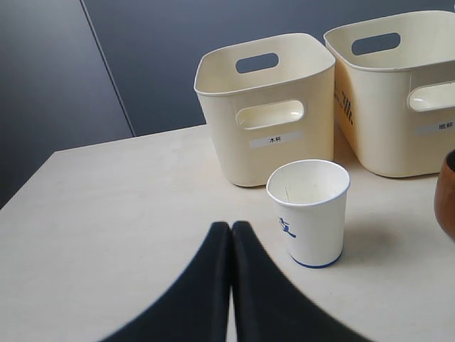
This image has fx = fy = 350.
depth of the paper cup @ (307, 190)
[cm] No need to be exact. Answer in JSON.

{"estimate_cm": 39}

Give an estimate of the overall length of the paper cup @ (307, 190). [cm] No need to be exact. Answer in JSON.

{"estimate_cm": 11}

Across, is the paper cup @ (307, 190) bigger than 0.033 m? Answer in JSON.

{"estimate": true}

